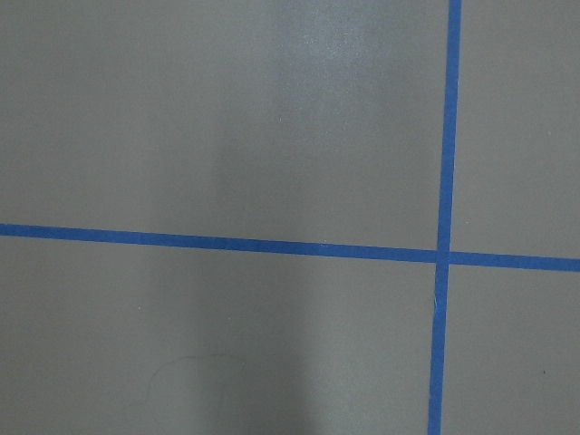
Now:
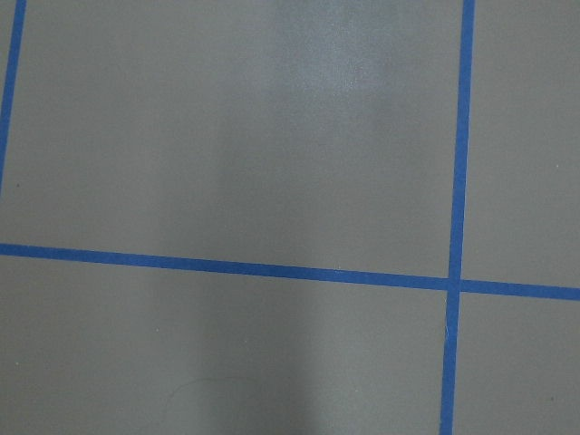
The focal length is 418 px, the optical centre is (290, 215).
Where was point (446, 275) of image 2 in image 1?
[435, 248]
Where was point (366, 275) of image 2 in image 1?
[353, 249]
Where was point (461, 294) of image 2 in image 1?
[450, 266]
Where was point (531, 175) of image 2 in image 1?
[522, 142]
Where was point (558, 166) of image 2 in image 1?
[551, 133]
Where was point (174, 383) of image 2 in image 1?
[159, 361]
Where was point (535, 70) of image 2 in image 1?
[526, 33]
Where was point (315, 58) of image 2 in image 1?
[298, 24]
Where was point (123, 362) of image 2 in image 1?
[107, 341]
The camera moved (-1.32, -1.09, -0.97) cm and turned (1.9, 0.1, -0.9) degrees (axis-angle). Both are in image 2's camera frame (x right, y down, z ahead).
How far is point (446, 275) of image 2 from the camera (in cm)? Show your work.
Match in image 1: (435, 248)
Lens distortion: small
Without the rotation = (435, 248) rotated by (-1.9, -0.1, 0.9) degrees = (434, 264)
Parallax in x = 434 - 446 = -12 px
Pixels from centre = 434 - 290 = 144 px
Depth = (focal length * move right - pixels from centre * move ahead) / parallax = (418 * (-1.32) - 144 * (-0.97)) / (-12) = (-551.76 - (-139.68)) / (-12) = -412.08 / (-12) = 34.3 cm
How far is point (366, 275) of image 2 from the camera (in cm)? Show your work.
Match in image 1: (353, 249)
Lens distortion: small
Without the rotation = (353, 249) rotated by (-1.9, -0.1, 0.9) degrees = (352, 264)
Parallax in x = 352 - 366 = -14 px
Pixels from centre = 352 - 290 = 62 px
Depth = (focal length * move right - pixels from centre * move ahead) / parallax = (418 * (-1.32) - 62 * (-0.97)) / (-14) = (-551.76 - (-60.14)) / (-14) = -491.62 / (-14) = 35.1 cm
